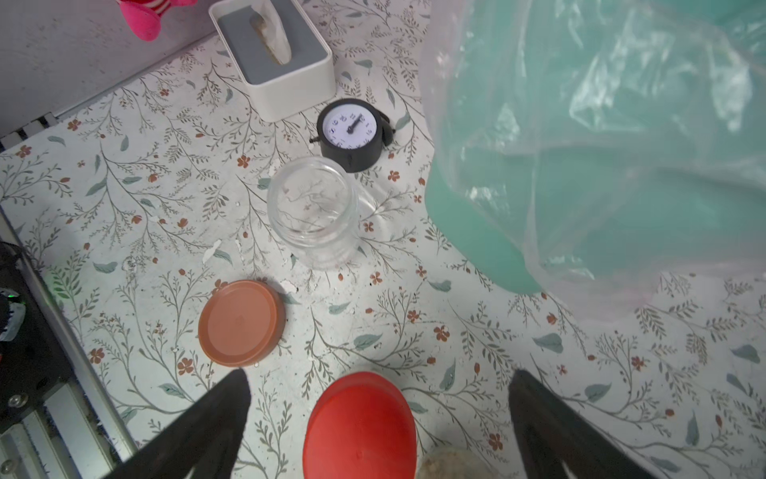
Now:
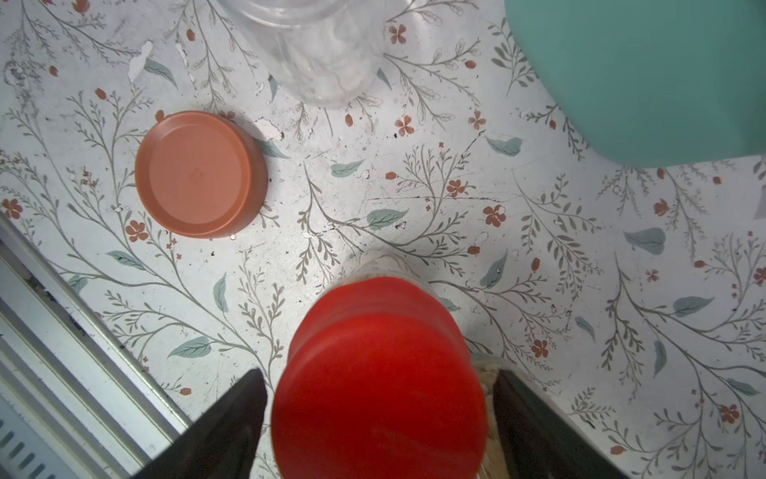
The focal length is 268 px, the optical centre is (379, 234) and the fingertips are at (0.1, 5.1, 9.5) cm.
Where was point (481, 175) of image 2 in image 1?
[429, 306]
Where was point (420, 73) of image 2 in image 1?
[383, 246]
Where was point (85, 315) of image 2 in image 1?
[127, 444]
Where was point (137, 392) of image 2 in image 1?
out of view
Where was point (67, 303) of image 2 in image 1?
[114, 435]
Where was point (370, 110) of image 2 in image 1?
[353, 270]
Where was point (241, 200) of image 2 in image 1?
[268, 336]
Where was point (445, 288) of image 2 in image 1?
[414, 394]
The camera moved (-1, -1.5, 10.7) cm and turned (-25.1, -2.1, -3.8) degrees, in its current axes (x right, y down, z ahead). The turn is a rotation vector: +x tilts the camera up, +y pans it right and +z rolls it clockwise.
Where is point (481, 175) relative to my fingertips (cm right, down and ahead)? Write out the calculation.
Same point in image 1: (429, 306)
Lens distortion: small
Without the rotation = (429, 306) rotated by (25.1, 2.1, 3.8) degrees = (437, 190)
Disparity in x = 437 - 481 = -44 px
Pixels from centre = 437 - 379 = 58 px
Depth = (focal length * move right - pixels from centre * move ahead) / disparity = (268 * (-1) - 58 * 10.7) / (-44) = (-268 - 620.6) / (-44) = -888.6 / (-44) = 20.2 cm
Right of the camera: about 7.7 cm
Down from the camera: about -4.1 cm
From the fingertips = (right, down, depth) - fingertips = (7.7, -4.1, 20.2) - (0.1, 5.1, 9.5) = (7.6, -9.2, 10.7) cm
Between the fingers? no
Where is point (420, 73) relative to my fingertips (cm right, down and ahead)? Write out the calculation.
Same point in image 1: (383, 246)
Lens distortion: small, but non-square pixels can throw off triangulation
Depth by eye: about 20.1 cm
Right of the camera: about 3.0 cm
Down from the camera: about -11.2 cm
From the fingertips = (right, down, depth) - fingertips = (3.0, -11.2, 20.1) - (0.1, 5.1, 9.5) = (2.9, -16.3, 10.6) cm
Between the fingers? no
